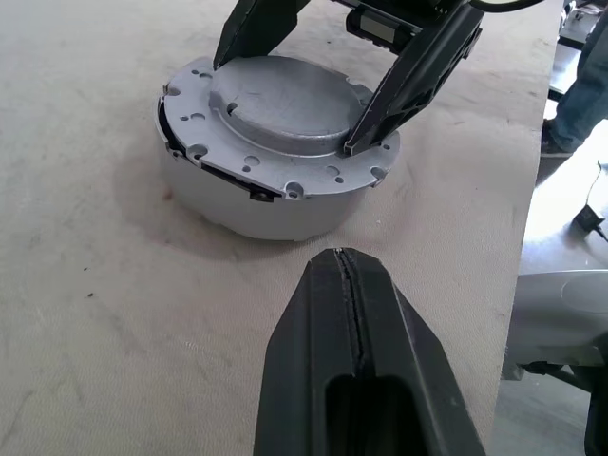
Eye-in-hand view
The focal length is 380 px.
Can you tell me whether the spot at 277,158 or the spot at 365,22 is closer to the camera?
Answer:
spot at 277,158
What's the distance from my viewpoint to the spot at 328,261, in millimetres? Just the number.
Answer:
82
Is the spot at 120,100 farther from the camera than the spot at 224,281?
Answer:
yes
i need the depth for the spot at 229,350
[millimetres] Just the number.
Answer:
124
Give me the range from the camera to the spot at 14,226. [millimetres] Just the number.
Answer:
140
Quick check: how far is the spot at 328,261 from the spot at 14,226, in millimetres? Just the number.
Answer:
129
